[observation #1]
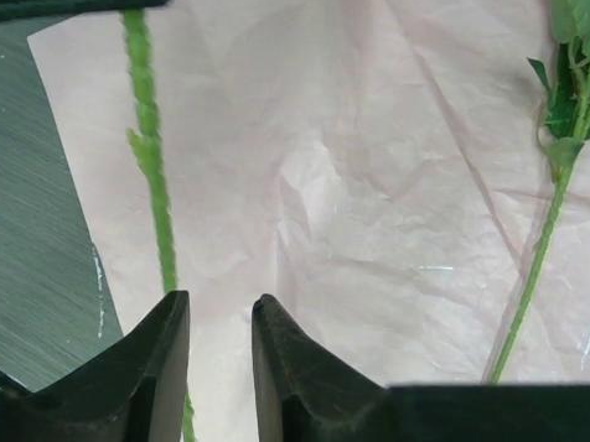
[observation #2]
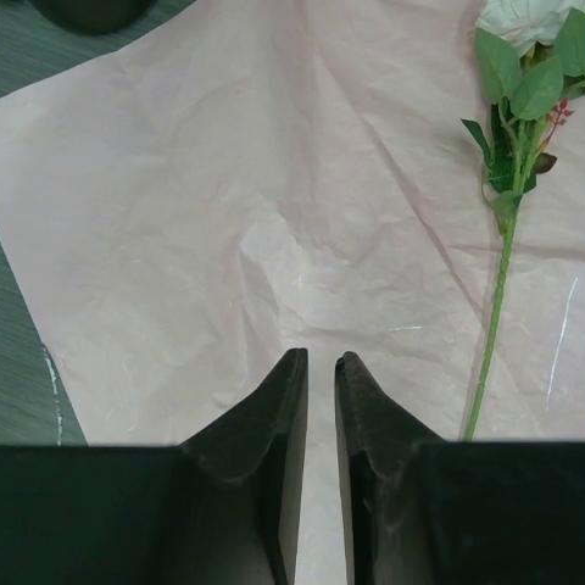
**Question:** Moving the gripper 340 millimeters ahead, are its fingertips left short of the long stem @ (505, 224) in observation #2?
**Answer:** Nope.

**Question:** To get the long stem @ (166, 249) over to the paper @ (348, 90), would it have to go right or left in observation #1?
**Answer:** right

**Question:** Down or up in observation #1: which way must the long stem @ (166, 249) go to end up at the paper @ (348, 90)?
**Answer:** up

